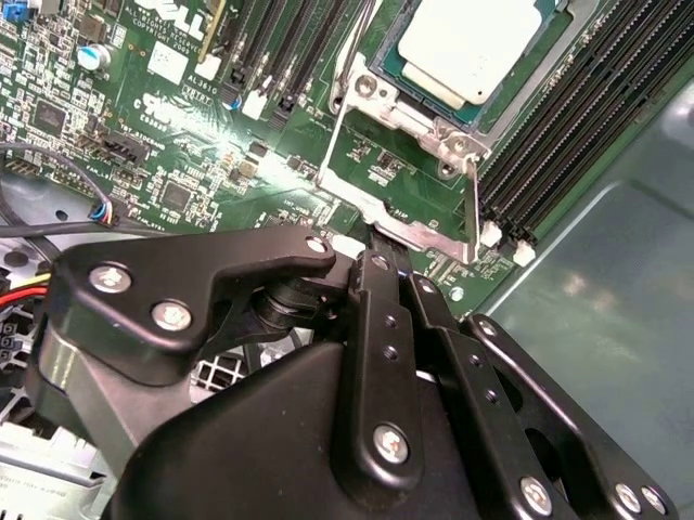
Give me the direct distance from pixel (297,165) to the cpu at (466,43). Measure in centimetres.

Just about 8.3 cm.

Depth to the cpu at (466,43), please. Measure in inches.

I'd say 6.3 in.

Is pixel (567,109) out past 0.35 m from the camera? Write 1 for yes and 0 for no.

0

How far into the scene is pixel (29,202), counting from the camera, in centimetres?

Looks like 21.0 cm.

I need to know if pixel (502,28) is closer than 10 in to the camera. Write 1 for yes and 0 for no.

1

